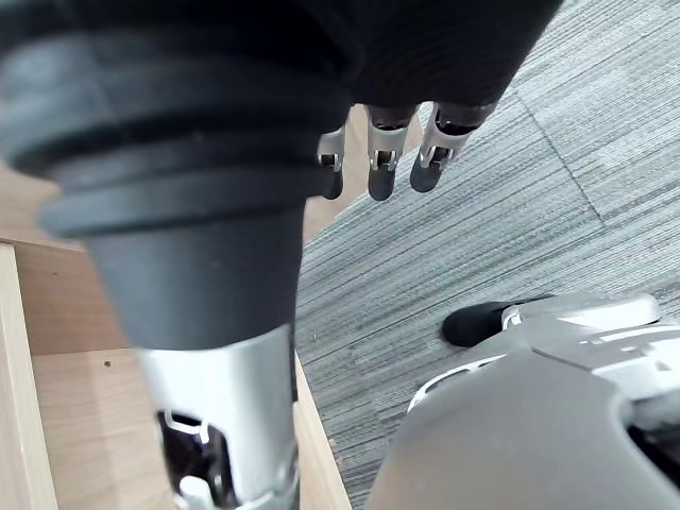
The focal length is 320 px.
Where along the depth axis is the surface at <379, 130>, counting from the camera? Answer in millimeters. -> 131 millimeters
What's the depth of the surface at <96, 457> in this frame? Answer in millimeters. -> 364 millimeters
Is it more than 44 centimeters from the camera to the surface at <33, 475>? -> no
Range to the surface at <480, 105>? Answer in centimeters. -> 8.9 centimeters
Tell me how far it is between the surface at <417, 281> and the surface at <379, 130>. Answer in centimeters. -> 50.2 centimeters
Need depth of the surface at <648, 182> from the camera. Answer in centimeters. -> 48.9 centimeters
